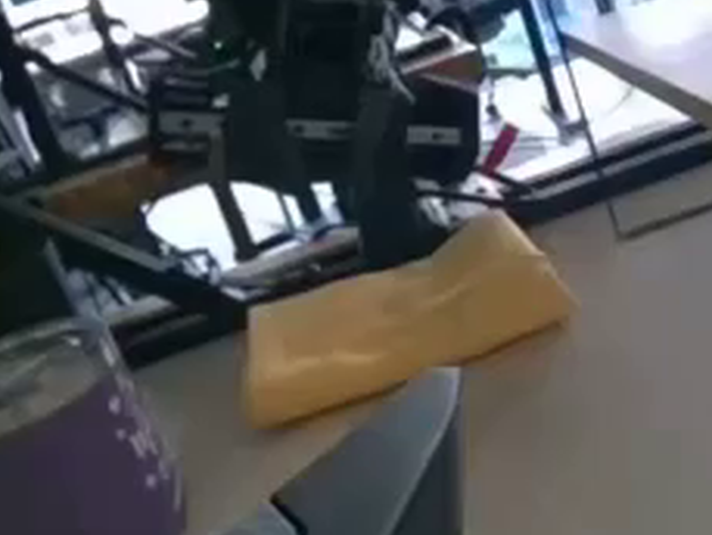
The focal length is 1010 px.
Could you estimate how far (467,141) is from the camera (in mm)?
620

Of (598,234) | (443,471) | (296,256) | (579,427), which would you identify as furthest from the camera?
(296,256)

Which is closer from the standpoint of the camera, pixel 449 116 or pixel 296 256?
pixel 449 116

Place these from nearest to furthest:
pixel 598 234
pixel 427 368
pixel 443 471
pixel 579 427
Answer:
pixel 443 471 → pixel 579 427 → pixel 427 368 → pixel 598 234

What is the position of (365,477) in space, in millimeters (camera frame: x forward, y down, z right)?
(77, 16, 1)

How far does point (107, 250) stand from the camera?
755 millimetres

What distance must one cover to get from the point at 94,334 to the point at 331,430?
13.3 centimetres

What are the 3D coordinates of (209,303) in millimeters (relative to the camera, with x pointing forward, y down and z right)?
(771, 26, -102)

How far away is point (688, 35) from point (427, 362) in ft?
0.764

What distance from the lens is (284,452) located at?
0.565 meters

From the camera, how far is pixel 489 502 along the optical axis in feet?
1.464

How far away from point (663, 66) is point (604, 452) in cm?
17.5

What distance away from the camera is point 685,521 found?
382mm

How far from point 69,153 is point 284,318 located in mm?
1410

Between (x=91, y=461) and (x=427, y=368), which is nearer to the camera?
(x=91, y=461)

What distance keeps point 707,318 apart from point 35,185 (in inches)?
62.07

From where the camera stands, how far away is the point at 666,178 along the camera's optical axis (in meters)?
0.763

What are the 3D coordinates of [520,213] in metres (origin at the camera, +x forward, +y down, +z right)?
(0.778, -0.042, 0.129)

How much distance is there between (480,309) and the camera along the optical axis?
59.7cm

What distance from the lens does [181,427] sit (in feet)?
2.133

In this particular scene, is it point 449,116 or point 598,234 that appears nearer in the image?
point 449,116

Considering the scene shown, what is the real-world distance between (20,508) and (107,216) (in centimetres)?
140.4

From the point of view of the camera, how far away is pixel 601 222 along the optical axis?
0.724 meters
